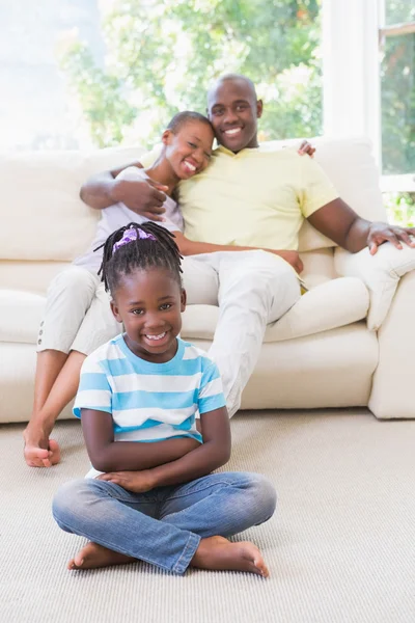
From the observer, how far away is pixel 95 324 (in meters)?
2.11

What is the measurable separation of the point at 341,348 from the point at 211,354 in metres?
0.47

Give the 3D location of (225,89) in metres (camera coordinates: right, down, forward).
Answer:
(0.06, -0.70, 2.56)

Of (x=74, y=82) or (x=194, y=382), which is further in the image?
(x=74, y=82)

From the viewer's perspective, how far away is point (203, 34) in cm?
386

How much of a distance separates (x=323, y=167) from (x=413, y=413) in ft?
2.97

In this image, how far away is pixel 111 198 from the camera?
8.08ft

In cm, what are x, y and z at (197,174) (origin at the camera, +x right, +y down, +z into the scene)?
(-3, -44, 260)

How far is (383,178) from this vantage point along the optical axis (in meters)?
3.68

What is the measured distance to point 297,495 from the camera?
5.74 feet

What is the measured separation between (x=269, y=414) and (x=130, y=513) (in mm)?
1088

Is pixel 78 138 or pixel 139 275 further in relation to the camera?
pixel 78 138

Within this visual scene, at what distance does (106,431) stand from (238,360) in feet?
1.91

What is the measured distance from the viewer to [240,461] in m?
1.99

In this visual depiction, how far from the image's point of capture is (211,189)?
257cm

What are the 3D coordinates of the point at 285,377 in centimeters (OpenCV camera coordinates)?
(22, 19, 228)

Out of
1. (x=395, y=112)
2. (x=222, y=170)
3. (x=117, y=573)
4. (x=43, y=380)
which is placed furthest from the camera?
(x=395, y=112)

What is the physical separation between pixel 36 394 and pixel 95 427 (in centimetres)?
67

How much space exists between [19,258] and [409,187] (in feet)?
5.99

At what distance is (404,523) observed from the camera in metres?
1.57

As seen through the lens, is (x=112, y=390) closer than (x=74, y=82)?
Yes

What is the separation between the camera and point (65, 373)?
6.82ft

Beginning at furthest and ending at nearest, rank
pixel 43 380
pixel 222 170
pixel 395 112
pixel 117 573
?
1. pixel 395 112
2. pixel 222 170
3. pixel 43 380
4. pixel 117 573
